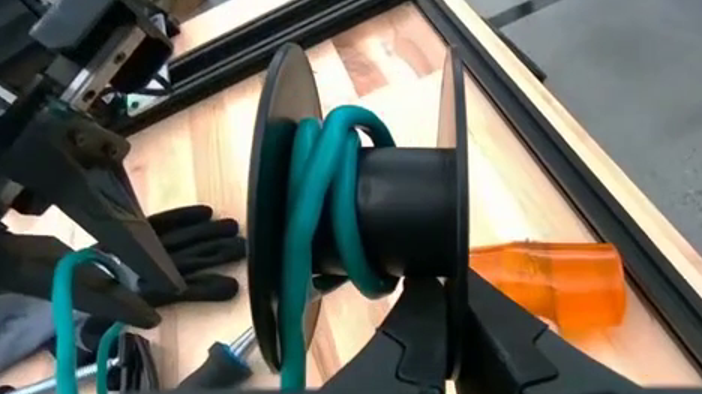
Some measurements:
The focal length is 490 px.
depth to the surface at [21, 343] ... 41 cm.
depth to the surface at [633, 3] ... 151 cm.
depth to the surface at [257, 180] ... 9 cm.
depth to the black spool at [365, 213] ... 10 cm.
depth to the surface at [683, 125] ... 119 cm.
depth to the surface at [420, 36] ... 49 cm.
